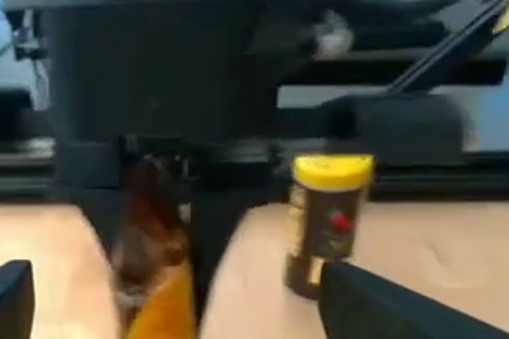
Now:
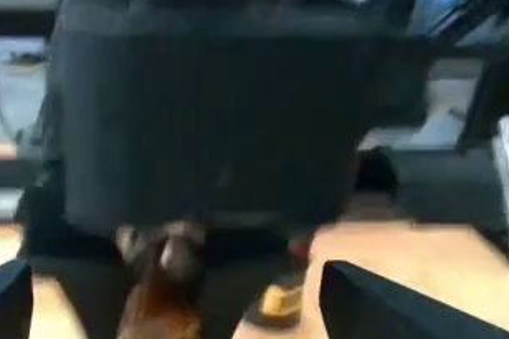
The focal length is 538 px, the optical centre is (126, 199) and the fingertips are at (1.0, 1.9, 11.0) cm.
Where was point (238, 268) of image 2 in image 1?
[222, 200]
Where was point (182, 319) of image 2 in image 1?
[166, 232]
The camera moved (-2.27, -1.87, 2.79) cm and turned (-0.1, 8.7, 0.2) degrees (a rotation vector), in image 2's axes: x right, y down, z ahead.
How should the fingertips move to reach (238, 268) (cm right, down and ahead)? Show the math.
In image 1: (222, 200)
Lens distortion: small
Without the rotation = (222, 200) rotated by (0.1, -8.7, -0.2) degrees = (139, 199)
Shift in x = 139 - 238 = -99 px
Pixels from centre = 139 - 126 = 13 px
Depth = (focal length * move right - pixels from centre * move ahead) / shift = (538 * (-2.27) - 13 * 2.79) / (-99) = (-1221.26 - 36.27) / (-99) = -1257.53 / (-99) = 12.7 cm
Right of the camera = (x - centre x) * depth / focal length = (238 - 126) * 12.7 / 538 = 2.6 cm
Down from the camera = (y - centre y) * depth / focal length = (268 - 199) * 12.7 / 538 = 1.6 cm
Offset = (right, down, depth) - fingertips = (2.6, 1.6, 12.7) - (1.0, 1.9, 11.0) = (1.6, -0.3, 1.7) cm
Would closing now pinch that exact spot? no
